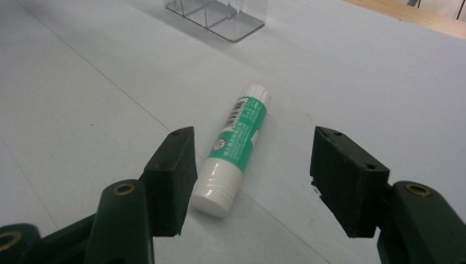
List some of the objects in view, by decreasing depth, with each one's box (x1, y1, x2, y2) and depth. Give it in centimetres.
1. clear plastic organizer: [164, 0, 268, 42], 24.9 cm
2. green white glue stick: [190, 85, 270, 217], 13.5 cm

